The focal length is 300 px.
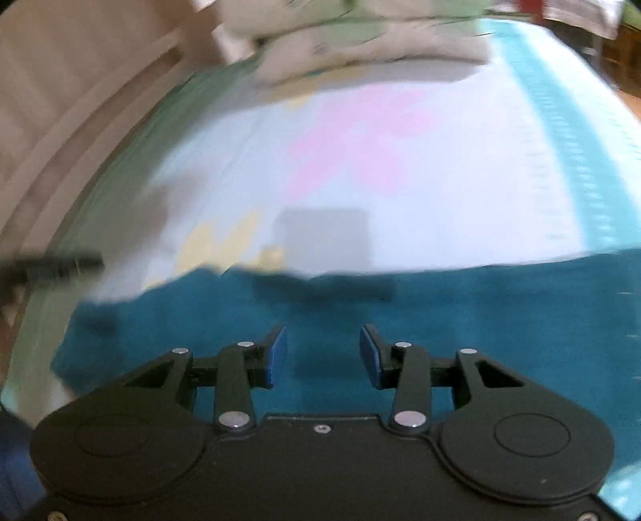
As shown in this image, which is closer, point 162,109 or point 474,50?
point 474,50

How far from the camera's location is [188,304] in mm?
328

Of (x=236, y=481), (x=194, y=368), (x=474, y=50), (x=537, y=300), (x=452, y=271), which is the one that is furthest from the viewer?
(x=474, y=50)

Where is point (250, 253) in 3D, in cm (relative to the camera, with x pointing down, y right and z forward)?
(-2.3, -9.2, 35.5)

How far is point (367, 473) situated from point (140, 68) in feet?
3.90

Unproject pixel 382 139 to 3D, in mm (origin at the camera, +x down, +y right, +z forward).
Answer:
(-189, 79, 395)

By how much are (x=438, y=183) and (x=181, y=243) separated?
1.198 ft

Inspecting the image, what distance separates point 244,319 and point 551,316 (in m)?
0.30

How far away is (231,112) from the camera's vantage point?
63.0cm

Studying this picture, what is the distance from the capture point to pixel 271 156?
1.504 feet

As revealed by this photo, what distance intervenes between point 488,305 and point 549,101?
1.342 ft

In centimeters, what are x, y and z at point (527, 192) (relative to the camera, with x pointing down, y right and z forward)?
(-9.0, 22.7, 27.7)

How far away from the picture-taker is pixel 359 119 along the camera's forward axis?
0.44 meters

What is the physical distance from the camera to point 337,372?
0.25 metres

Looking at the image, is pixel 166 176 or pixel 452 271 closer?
pixel 452 271

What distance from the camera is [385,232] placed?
12.26 inches

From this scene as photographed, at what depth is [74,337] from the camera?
36.9 centimetres

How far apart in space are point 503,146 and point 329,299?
0.30 meters

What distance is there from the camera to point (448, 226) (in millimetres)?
290

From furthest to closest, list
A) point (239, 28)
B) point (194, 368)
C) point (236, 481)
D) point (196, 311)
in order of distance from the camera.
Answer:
point (239, 28), point (196, 311), point (194, 368), point (236, 481)

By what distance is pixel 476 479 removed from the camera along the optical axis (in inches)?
1.50

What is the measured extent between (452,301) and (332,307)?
0.367 ft

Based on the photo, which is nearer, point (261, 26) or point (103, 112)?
point (261, 26)
